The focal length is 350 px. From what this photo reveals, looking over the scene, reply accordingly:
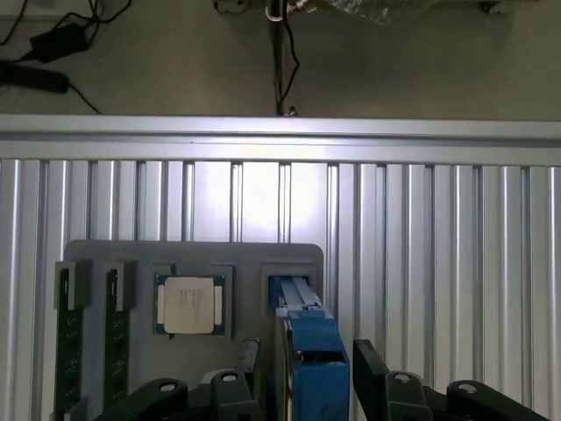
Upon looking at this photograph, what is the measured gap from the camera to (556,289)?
0.914 ft

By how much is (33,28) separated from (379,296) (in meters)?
1.409

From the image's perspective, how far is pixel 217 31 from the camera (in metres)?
1.137

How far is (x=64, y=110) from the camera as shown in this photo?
1.129 metres

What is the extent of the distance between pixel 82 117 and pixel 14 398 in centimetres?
23.1

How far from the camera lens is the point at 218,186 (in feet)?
0.924

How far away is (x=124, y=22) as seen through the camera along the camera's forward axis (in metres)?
1.137

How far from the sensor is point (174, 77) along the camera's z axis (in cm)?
113.1

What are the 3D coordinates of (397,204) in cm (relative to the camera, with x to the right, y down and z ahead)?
(9.6, -0.8, 28.2)

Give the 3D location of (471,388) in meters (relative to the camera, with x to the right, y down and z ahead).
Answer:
(0.053, 0.048, 0.094)

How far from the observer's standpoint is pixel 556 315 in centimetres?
27.7

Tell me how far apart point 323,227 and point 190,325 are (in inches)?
4.98

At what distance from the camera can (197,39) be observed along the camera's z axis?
113.7cm

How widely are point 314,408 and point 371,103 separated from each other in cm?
112.0

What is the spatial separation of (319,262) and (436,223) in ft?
0.336

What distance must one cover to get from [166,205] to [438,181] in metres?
0.224

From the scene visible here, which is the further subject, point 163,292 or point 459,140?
point 459,140

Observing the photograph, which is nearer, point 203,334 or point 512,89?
point 203,334

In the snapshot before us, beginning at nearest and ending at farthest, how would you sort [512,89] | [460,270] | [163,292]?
[163,292] → [460,270] → [512,89]

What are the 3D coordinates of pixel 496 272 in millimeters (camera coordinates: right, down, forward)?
(177, 47, 279)

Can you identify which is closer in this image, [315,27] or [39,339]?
[39,339]

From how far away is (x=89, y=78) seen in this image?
113.0cm

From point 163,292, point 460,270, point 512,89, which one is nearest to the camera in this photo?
point 163,292
